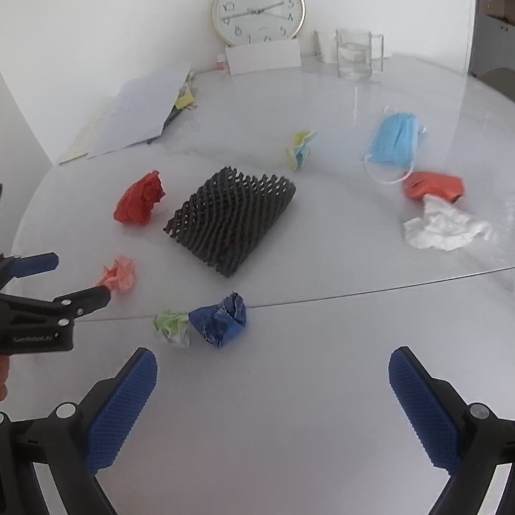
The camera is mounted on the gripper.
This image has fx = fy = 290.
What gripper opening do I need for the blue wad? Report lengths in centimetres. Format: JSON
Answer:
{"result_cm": 4.7}
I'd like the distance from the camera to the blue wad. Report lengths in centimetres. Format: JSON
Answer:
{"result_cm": 23.6}
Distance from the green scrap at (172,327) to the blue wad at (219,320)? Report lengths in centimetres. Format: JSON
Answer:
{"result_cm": 4.2}
